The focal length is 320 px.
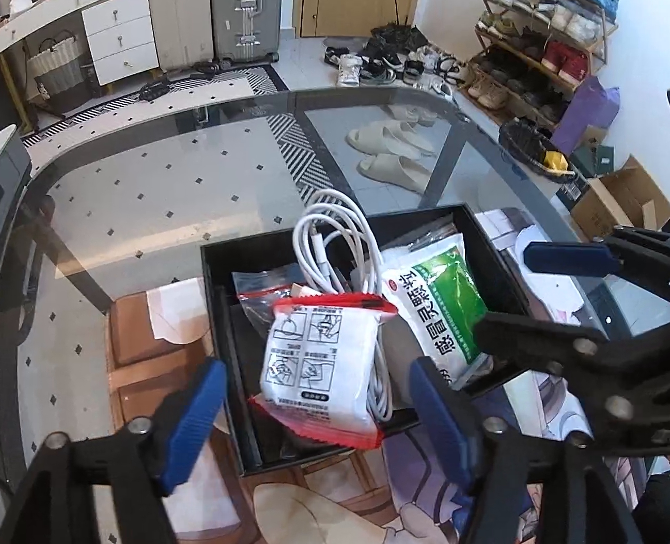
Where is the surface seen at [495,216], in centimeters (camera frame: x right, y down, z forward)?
(17.8, -6.2, 31.6)

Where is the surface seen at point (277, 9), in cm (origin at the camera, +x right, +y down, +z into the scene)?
(-26.3, -131.9, 116.2)

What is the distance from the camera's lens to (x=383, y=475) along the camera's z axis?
0.17m

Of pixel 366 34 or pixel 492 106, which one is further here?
pixel 366 34

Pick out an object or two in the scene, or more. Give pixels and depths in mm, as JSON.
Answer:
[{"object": "black box", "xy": [217, 265], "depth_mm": 167}, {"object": "red-edged white pack", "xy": [321, 373], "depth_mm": 124}]

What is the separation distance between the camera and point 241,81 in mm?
1284

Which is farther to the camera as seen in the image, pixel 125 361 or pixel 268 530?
pixel 125 361

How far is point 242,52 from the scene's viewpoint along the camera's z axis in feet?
4.30

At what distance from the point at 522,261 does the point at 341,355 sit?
0.25 meters

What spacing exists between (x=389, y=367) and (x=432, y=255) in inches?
2.74

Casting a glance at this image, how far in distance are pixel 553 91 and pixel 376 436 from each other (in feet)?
5.71

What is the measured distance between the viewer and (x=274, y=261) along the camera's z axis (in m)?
0.18

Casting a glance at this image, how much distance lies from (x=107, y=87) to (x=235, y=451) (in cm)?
191.2

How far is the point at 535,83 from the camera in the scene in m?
1.14

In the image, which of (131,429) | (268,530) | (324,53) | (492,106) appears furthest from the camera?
(324,53)

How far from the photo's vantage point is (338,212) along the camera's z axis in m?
0.16

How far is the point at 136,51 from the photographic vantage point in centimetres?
106.1

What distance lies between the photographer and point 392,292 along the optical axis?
0.554ft
